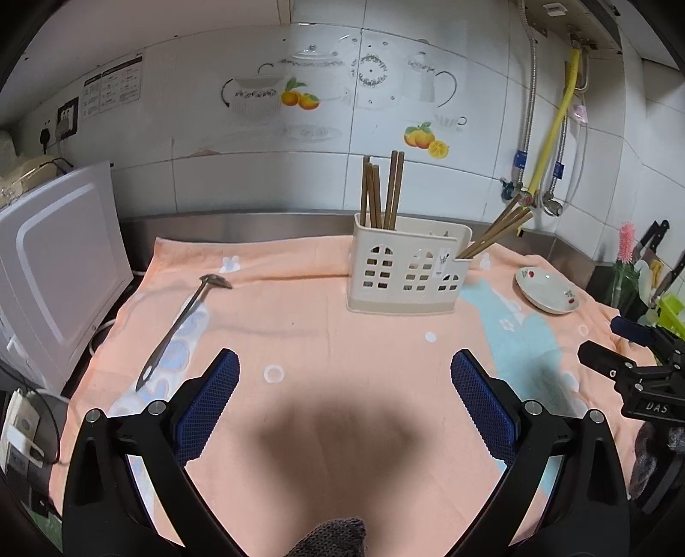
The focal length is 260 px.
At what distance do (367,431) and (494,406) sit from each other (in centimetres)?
21.4

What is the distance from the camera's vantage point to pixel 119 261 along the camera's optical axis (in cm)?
34.4

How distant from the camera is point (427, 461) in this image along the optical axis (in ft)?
0.700

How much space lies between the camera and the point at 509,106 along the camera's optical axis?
1.324ft

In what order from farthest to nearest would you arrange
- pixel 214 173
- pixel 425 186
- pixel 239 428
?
pixel 425 186, pixel 214 173, pixel 239 428

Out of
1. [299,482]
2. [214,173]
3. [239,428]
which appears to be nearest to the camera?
[299,482]

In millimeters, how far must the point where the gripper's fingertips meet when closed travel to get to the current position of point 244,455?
185

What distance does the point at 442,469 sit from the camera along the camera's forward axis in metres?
0.203

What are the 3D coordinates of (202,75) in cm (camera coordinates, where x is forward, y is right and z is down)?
(30.2, -24.4, -34.4)

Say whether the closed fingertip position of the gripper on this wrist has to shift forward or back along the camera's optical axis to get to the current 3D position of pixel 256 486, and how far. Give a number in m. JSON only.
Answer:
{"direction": "forward", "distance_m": 0.044}

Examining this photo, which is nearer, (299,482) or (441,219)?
(299,482)

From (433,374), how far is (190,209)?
500 millimetres

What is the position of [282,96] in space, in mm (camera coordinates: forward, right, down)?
(358, -105, -301)

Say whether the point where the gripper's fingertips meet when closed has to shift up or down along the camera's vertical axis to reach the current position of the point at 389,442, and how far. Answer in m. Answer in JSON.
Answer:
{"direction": "down", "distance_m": 0.138}

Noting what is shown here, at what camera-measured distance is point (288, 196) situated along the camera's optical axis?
1.501ft

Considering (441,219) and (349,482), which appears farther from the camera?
(441,219)

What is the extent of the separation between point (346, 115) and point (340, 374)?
1.333 ft

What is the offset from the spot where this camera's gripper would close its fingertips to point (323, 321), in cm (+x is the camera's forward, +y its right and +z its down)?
(25.6, -3.2, 3.2)

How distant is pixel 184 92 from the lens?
12.21 inches

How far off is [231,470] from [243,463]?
0.047 ft

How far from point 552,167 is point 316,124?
571 millimetres

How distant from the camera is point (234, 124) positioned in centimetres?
36.8

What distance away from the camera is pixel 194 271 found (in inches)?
17.45

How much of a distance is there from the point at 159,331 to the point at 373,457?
1.046 feet

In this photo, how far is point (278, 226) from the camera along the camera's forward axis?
458 mm

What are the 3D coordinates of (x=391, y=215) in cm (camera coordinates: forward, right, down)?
(33.2, 6.0, -8.0)
